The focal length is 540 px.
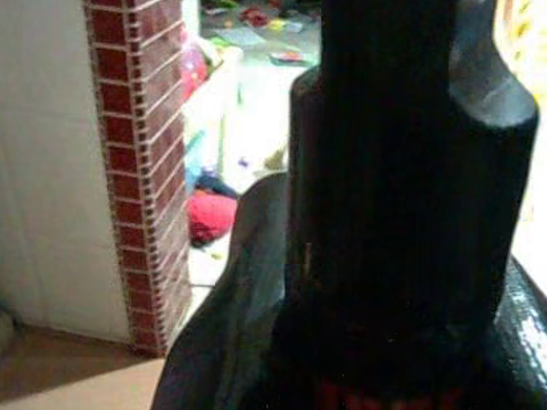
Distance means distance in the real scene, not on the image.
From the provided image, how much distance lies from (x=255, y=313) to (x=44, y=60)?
77.6 cm

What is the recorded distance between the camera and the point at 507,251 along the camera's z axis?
54mm

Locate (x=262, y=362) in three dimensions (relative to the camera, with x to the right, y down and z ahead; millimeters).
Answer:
(-1, 17, 58)

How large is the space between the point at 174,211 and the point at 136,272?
0.386ft

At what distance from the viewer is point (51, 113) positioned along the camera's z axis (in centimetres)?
79.6

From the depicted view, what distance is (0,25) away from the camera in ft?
2.42

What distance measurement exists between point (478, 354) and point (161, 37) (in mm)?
763

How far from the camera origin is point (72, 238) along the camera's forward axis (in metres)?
0.92

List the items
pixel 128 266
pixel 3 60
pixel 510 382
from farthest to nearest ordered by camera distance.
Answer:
1. pixel 128 266
2. pixel 3 60
3. pixel 510 382

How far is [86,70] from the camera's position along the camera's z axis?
739 mm

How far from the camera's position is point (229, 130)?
1.41m

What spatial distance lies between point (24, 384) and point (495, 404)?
1070 millimetres

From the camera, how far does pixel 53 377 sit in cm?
99.3

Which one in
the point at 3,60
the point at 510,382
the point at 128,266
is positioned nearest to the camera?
the point at 510,382

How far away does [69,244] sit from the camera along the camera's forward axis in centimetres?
93.2

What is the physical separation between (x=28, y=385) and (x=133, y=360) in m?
0.17

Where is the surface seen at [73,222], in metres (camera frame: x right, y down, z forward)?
(-0.315, 0.027, 0.901)

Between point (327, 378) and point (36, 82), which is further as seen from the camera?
point (36, 82)

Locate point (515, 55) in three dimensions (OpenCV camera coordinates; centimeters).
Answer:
(50.3, -31.2, 108.1)

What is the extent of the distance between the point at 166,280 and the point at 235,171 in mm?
596

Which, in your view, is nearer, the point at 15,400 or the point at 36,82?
the point at 36,82

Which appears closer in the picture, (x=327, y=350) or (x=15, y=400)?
(x=327, y=350)

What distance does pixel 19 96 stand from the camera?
79.4 cm
